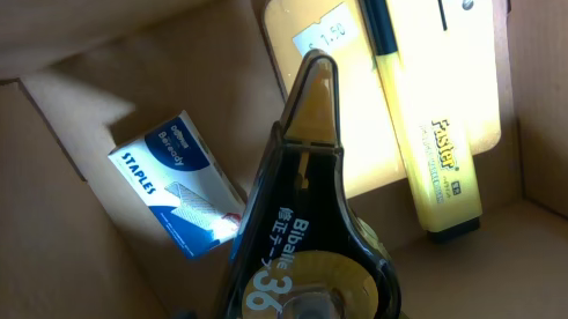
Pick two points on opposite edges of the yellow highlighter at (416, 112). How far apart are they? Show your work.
True span ≈ 2.1 cm
Opposite edges: (392, 119), (453, 102)
Apparent span = √((453 - 392)² + (119 - 102)²) = 63 px
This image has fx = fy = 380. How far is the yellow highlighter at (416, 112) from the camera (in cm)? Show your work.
Distance = focal length × true span / apparent span = 380 × 2.1 / 63 = 12.7 cm
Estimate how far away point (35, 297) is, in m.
0.100
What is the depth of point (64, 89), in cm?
13.4
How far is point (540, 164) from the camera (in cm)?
16.1
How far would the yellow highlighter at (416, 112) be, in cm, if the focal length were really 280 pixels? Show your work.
Distance = focal length × true span / apparent span = 280 × 2.1 / 63 = 9.3 cm
